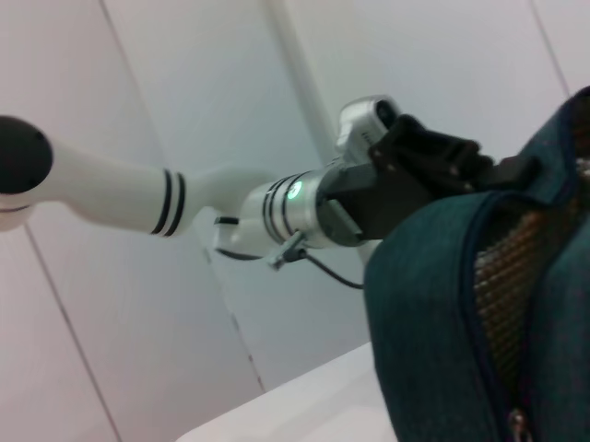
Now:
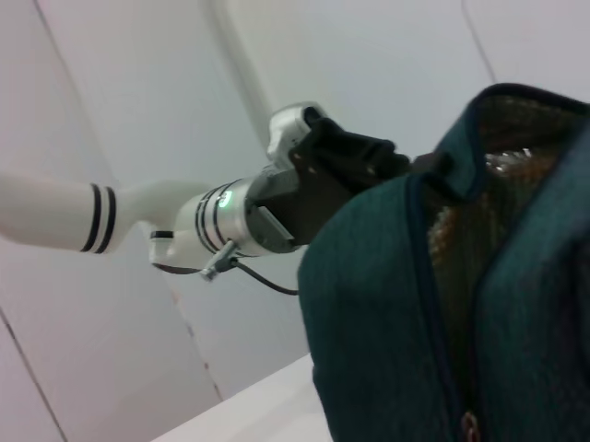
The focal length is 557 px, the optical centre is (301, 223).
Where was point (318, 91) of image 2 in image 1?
[373, 88]
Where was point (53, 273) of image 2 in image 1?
[107, 259]
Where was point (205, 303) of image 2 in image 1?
[250, 296]
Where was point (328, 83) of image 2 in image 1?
[384, 80]
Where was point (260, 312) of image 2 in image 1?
[304, 307]
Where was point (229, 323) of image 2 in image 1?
[273, 317]
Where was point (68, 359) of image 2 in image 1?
[118, 344]
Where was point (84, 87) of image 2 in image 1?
[142, 81]
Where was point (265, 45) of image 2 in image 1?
[321, 41]
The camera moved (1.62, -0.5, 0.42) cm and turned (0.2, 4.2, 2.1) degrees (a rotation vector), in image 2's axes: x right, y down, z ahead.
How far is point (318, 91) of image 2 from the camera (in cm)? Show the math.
Match in image 1: (373, 88)
Lens distortion: small
Corrected for the turn = (373, 88) rotated by (-0.2, -4.2, -2.1) degrees = (327, 89)
Parallax in x = 327 - 318 = 9 px, too small to triangulate
Depth ≈ 106.0 cm
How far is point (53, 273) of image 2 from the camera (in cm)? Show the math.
Match in image 1: (107, 259)
Lens distortion: small
Corrected for the turn = (107, 259) rotated by (-0.2, -4.2, -2.1) degrees = (61, 270)
Parallax in x = 61 - 53 = 8 px, too small to triangulate
Depth ≈ 141.6 cm
